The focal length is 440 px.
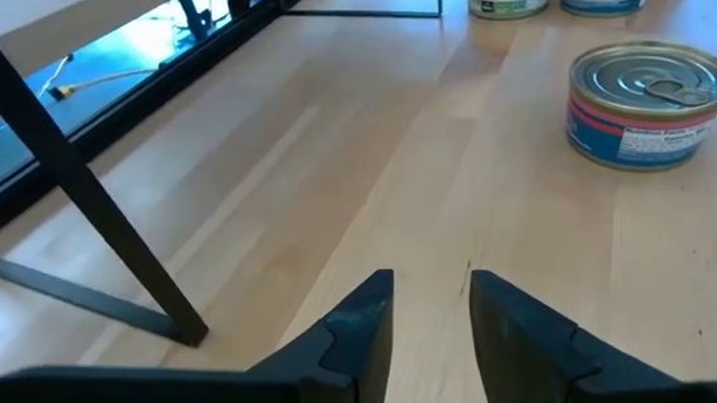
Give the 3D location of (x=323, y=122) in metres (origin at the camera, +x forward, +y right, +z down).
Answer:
(0.334, -0.026, -0.060)

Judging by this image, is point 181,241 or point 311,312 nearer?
point 311,312

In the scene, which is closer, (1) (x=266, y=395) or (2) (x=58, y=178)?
(1) (x=266, y=395)

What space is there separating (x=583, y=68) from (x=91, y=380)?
28.3 cm

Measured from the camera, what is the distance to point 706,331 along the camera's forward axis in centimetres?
16.5

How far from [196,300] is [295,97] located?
0.202 m

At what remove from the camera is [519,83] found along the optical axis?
329 mm

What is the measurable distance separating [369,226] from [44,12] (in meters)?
0.163

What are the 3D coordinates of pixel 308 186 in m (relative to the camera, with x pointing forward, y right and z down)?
(0.279, -0.031, -0.009)

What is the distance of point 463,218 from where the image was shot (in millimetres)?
236

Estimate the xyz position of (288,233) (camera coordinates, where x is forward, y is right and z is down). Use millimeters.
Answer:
(250, -39, 18)

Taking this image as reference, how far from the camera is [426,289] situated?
205 millimetres

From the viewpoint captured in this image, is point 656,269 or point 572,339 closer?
point 572,339

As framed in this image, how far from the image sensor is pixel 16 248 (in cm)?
28.3

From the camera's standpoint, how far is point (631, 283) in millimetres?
187

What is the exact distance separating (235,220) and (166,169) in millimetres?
90

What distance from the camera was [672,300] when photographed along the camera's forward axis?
17.8 cm

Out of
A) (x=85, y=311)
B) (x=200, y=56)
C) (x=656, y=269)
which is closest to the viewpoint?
(x=656, y=269)

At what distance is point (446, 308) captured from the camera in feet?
0.642

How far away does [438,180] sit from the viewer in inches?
10.35

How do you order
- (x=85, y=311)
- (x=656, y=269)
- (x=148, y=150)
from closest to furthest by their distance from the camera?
(x=656, y=269), (x=85, y=311), (x=148, y=150)

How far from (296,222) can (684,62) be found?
0.243m
